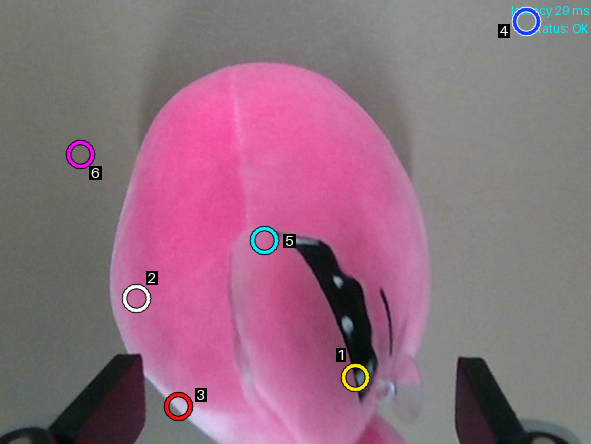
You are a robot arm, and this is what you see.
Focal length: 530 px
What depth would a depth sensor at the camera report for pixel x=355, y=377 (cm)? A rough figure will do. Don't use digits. Seventeen centimetres
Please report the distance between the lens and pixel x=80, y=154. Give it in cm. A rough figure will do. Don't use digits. Thirty-one centimetres
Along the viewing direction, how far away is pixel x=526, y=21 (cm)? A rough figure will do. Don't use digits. Twenty-eight centimetres
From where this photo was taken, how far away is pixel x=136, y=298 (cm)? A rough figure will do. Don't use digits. Nineteen centimetres
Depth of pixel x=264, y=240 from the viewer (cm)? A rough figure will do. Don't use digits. Eighteen centimetres
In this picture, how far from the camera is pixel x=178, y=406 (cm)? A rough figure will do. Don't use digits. Nineteen centimetres
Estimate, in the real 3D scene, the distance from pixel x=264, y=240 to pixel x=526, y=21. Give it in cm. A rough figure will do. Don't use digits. Twenty-one centimetres
